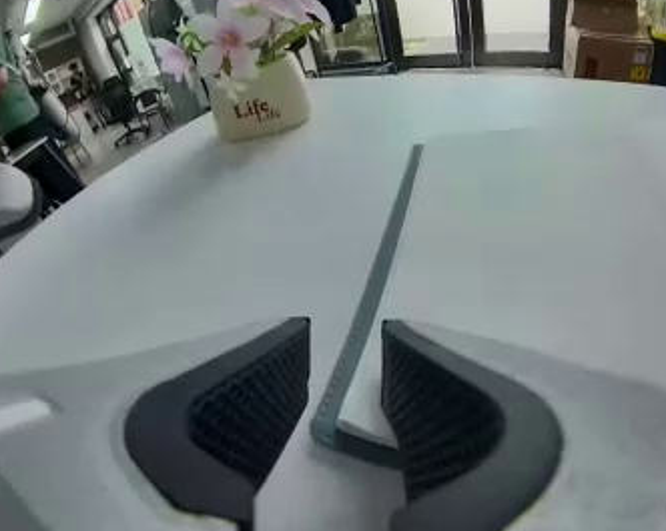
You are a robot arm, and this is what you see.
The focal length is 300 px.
Query: How far does pixel (321, 95) lie from the point of view of this shot? Answer in a sentence.
Result: In camera coordinates, pixel (321, 95) has a depth of 37.8 centimetres.
Query: depth from camera for pixel (137, 201)
Answer in a sentence.
Result: In this image, the depth of pixel (137, 201) is roughly 28.3 centimetres.
Query: Estimate depth: pixel (143, 79). Answer in a sentence.
Result: From the lens, pixel (143, 79) is about 419.2 centimetres away.
